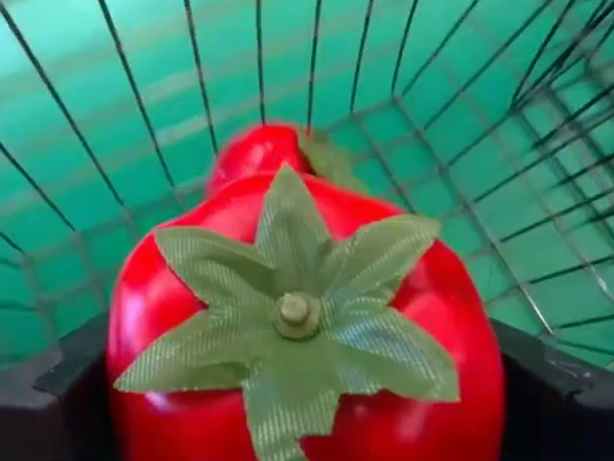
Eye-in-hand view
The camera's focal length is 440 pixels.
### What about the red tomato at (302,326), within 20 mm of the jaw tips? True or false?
false

